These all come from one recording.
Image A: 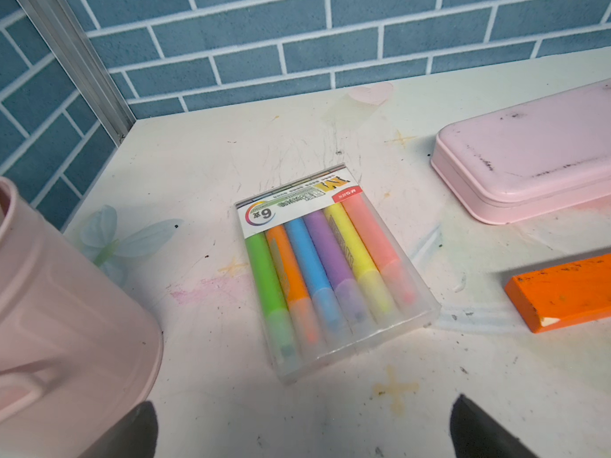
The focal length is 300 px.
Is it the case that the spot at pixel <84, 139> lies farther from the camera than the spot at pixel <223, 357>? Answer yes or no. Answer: yes
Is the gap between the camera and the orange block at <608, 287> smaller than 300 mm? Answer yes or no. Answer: yes
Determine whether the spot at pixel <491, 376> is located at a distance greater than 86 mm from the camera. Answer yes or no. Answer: yes
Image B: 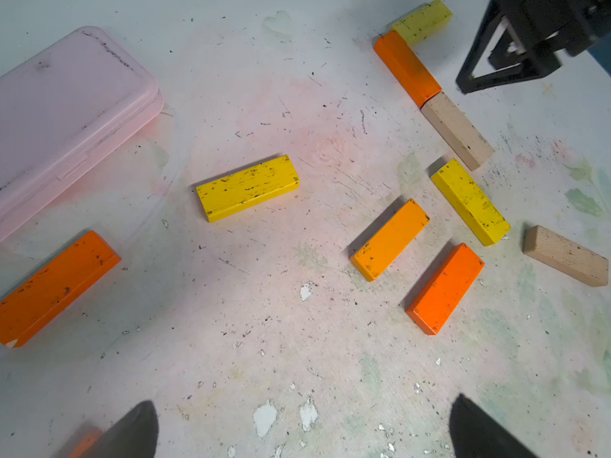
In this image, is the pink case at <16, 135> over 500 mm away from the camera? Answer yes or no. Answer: no
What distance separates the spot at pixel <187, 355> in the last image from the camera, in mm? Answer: 234
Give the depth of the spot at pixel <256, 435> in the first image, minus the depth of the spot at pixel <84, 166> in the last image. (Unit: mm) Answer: -91
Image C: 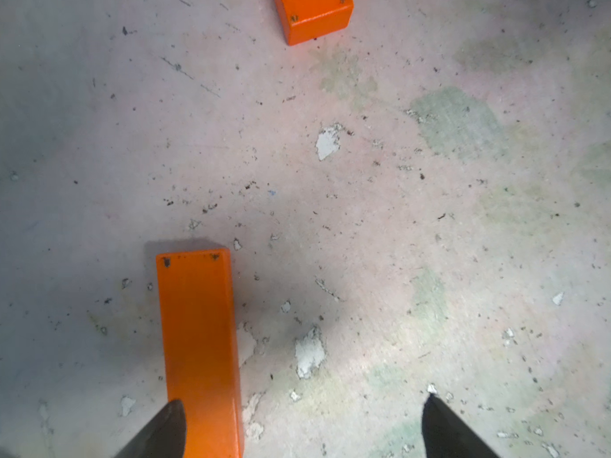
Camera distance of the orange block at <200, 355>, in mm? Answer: 116
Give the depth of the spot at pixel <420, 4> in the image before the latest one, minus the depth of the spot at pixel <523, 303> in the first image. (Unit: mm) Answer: 222
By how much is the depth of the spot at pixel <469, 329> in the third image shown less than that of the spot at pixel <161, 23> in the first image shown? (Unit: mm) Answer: 223
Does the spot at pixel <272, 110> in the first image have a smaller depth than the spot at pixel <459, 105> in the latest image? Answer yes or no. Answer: no
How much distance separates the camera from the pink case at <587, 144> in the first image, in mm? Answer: 206
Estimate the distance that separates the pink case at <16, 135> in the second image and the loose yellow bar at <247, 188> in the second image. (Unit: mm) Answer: 175
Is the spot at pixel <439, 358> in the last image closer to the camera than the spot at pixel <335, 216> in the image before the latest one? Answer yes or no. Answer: yes
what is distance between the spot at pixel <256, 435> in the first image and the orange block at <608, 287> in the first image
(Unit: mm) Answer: 205
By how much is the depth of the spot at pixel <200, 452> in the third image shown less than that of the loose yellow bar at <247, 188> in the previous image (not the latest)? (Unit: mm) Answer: 150
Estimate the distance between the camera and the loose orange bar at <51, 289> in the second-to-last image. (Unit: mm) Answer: 218
